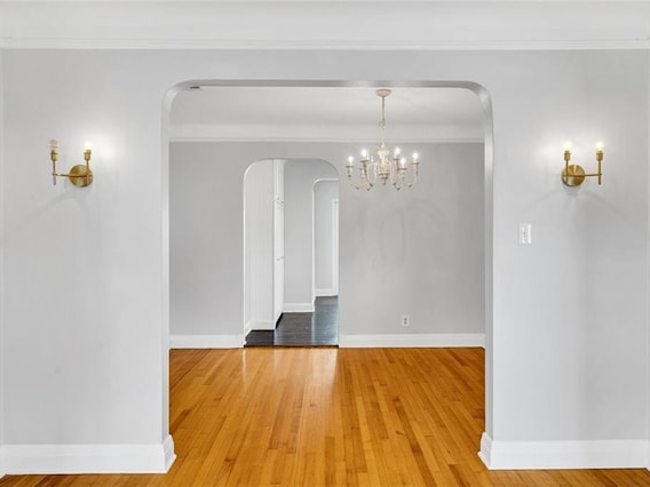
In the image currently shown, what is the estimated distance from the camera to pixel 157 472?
2.79m

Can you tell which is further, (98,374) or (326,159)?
(326,159)

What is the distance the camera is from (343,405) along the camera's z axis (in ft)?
12.6

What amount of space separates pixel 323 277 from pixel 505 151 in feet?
26.9

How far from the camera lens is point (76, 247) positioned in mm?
2843

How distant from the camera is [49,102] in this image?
283cm

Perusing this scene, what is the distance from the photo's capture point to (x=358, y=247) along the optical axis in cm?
575

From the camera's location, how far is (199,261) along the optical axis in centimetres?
579

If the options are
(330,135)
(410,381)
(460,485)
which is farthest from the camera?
(330,135)

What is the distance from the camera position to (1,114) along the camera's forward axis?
9.23 feet

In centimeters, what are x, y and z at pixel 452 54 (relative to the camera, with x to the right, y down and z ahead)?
(77, -114, 285)

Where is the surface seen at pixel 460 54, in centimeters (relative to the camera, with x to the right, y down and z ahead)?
(81, -114, 285)

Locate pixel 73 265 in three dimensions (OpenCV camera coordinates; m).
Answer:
(-1.49, 0.13, 2.84)

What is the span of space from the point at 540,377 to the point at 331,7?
2479 mm

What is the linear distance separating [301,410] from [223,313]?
2337 millimetres

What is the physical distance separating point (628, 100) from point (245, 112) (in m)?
3.53

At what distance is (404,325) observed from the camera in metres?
5.80

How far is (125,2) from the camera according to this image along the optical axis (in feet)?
8.54

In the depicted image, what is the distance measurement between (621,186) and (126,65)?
3.05 meters

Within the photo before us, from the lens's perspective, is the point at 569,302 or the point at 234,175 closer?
the point at 569,302

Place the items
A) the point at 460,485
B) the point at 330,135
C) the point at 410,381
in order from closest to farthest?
the point at 460,485 → the point at 410,381 → the point at 330,135

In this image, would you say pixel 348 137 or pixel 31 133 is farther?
pixel 348 137

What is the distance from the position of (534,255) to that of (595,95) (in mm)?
1029
